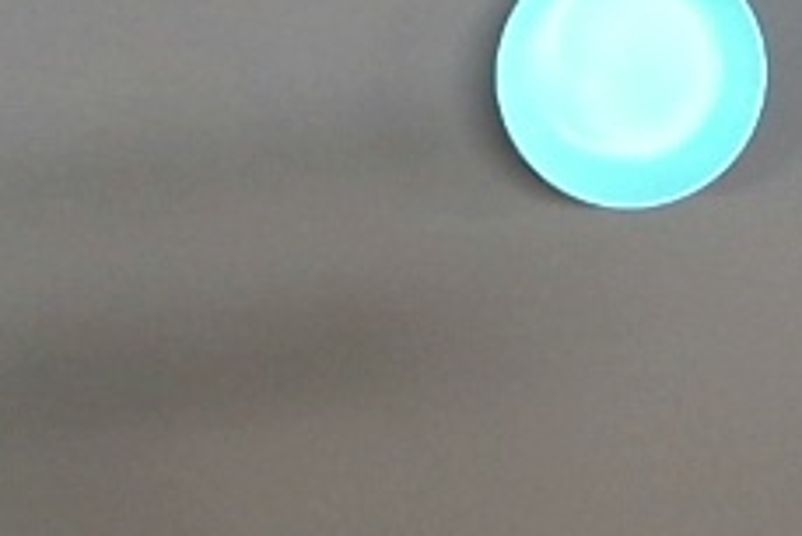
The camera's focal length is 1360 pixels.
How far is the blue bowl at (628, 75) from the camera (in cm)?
61.5
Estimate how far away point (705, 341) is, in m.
0.664
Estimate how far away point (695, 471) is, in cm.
67.5
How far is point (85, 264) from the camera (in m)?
0.666
